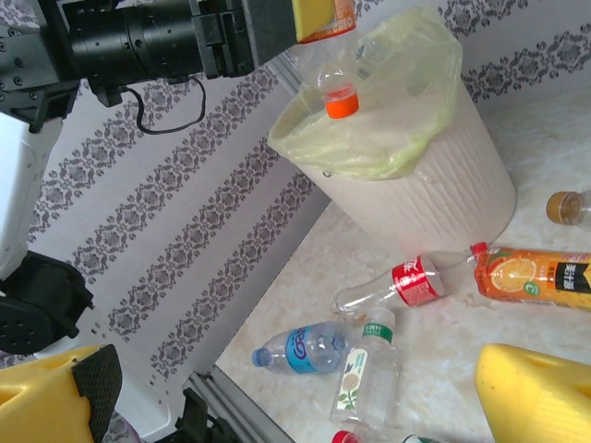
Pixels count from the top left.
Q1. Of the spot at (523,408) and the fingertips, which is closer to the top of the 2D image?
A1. The fingertips are nearer the top of the 2D image than the spot at (523,408).

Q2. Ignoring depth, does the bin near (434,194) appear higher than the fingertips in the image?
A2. Yes.

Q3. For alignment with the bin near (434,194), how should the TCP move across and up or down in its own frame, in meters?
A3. You'd move 0.17 meters right and 0.09 meters down.

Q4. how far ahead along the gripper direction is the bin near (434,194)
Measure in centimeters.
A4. That'd be 36 centimeters.

